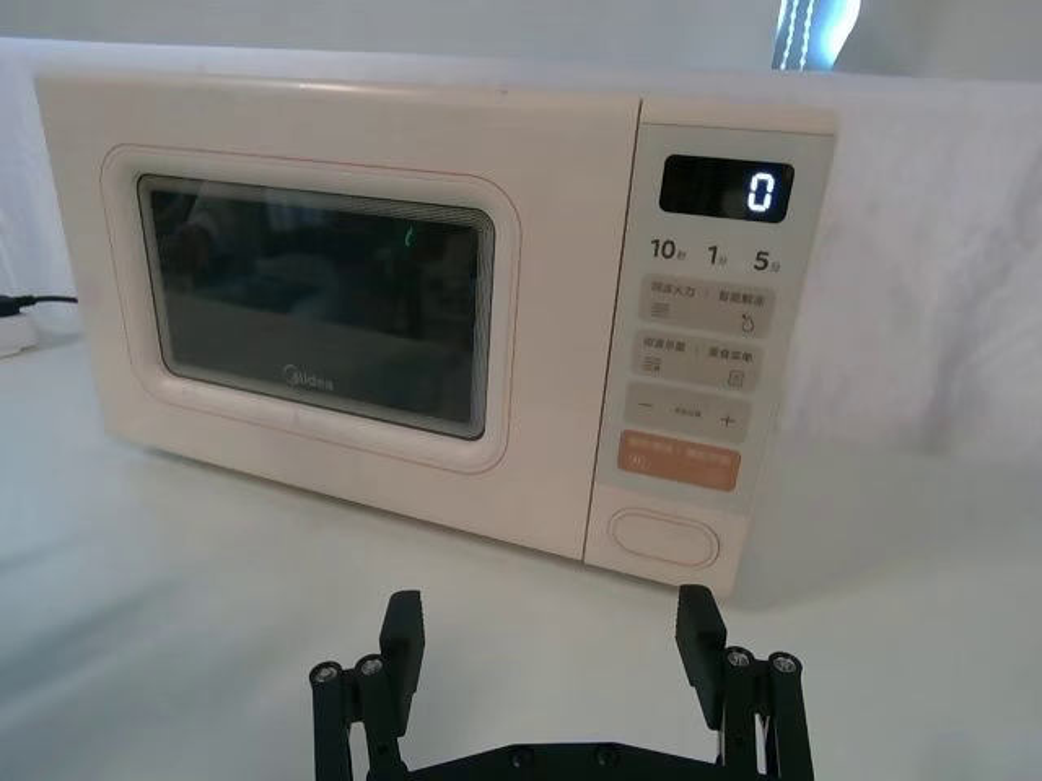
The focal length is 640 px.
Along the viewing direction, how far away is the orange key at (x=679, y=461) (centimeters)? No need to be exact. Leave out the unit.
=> 32
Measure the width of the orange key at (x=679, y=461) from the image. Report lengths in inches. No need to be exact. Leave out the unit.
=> 1
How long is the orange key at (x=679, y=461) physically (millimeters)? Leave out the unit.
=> 58
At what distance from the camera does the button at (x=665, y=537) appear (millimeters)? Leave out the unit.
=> 334
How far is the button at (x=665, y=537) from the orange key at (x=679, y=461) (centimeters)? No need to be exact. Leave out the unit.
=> 5
